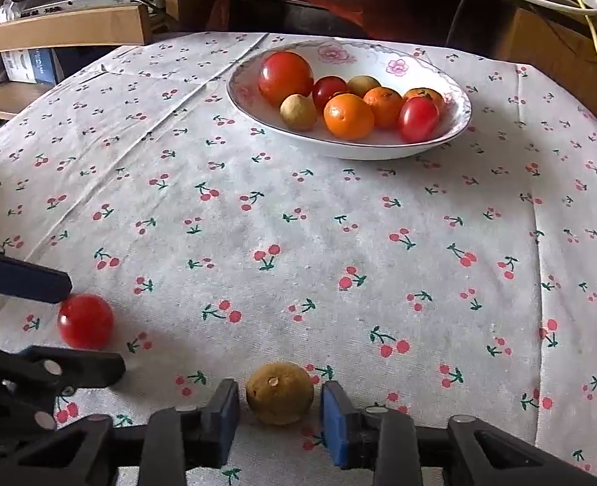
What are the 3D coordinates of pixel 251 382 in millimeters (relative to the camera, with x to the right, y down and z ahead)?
(-17, 50, 139)

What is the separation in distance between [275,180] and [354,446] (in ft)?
0.640

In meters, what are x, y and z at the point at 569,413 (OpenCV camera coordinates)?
(0.135, 0.077, 0.153)

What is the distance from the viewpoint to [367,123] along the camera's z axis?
0.264 meters

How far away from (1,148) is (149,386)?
29.2cm

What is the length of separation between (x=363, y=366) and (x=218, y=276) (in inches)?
3.39

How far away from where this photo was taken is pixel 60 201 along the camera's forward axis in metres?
0.247

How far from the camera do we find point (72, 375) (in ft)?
0.446

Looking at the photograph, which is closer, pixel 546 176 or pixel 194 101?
pixel 546 176

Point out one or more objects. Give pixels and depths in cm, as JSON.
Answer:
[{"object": "brown round fruit", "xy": [280, 393], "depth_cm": 13.4}, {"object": "white floral plate", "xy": [461, 119], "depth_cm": 26.8}, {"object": "tomato", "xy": [84, 321], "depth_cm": 16.4}]

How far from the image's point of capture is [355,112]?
0.261 metres

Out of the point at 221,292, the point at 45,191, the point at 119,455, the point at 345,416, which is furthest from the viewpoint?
the point at 45,191

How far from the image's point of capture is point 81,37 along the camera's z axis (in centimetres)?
46.9

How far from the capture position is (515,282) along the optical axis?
0.207m

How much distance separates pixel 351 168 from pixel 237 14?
0.359 meters

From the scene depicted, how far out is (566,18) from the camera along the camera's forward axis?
30.9cm

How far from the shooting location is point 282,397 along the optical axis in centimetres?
13.4

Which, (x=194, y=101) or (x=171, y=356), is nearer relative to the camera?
(x=171, y=356)
